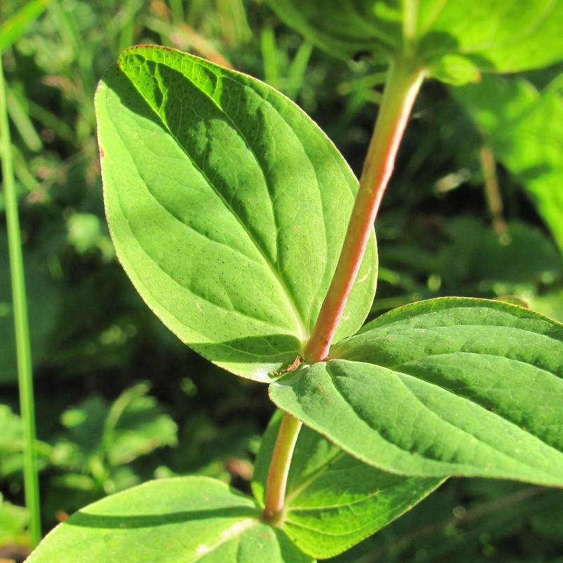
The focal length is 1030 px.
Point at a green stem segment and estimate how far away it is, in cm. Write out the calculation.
Location: (349, 256)
Edges: (266, 518), (409, 62)
Size in the image = sqrt((409 - 266)^2 + (518 - 62)^2) = 478 px
Real size ≈ 4.7 cm
Depth = focal length * real size / size in the image = 1030 * 4.7 / 478 = 10.1 cm
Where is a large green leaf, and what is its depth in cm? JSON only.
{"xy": [497, 406], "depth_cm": 9.8}
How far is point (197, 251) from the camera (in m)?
0.12
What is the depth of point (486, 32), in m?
0.09
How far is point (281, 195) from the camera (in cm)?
11.7
